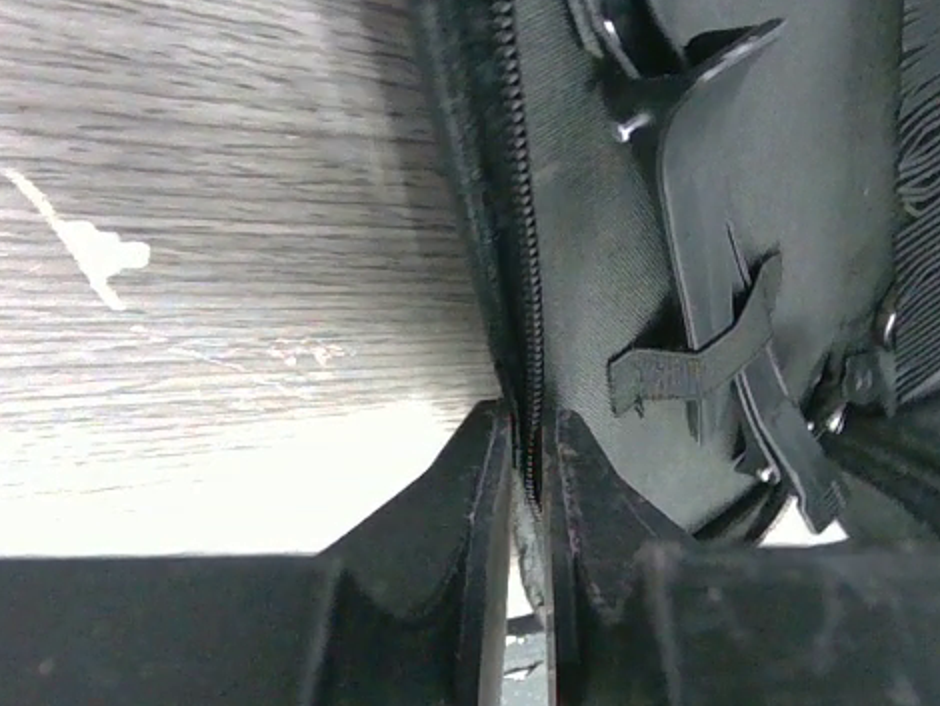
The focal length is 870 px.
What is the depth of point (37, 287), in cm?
11.0
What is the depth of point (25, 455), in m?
0.123
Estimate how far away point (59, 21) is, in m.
0.094
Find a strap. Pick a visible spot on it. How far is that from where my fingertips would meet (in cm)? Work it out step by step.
Where the fingertips would meet: at (517, 422), depth ≈ 14.9 cm
Strap: at (651, 375), depth ≈ 16.4 cm
Ahead = object depth - fingertip depth = 16.4 - 14.9 = 1.5 cm
Right of the fingertips ≈ 2.5 cm
Down from the fingertips ≈ -0.7 cm
Straight-line distance = sqrt(ahead^2 + right^2 + down^2) = sqrt(1.5^2 + 2.5^2 + (-0.7)^2) = 3.0 cm
